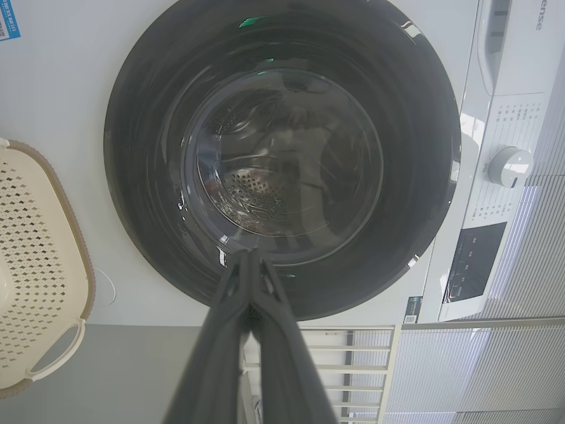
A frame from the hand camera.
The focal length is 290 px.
Determine the physical width of the round knob. Round it.

approximately 5 centimetres

Camera-to-round knob range? Round it.

approximately 37 centimetres

